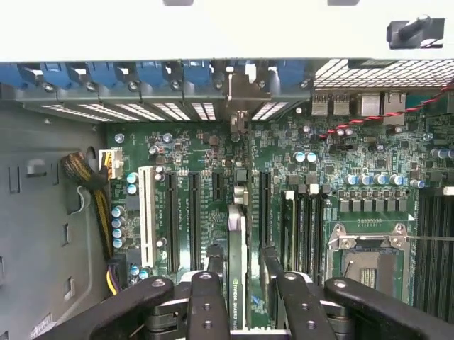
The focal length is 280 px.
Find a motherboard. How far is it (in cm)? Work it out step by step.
Position in the image: (202, 190)
Edges: (113, 233), (418, 200)
Apparent size = √((418 - 113)² + (233 - 200)²) = 307 px
Actual size ≈ 27.2 cm
Depth = focal length × actual size / apparent size = 280 × 27.2 / 307 = 24.8 cm
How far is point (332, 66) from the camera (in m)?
0.154
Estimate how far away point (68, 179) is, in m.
0.193
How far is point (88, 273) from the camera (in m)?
0.219
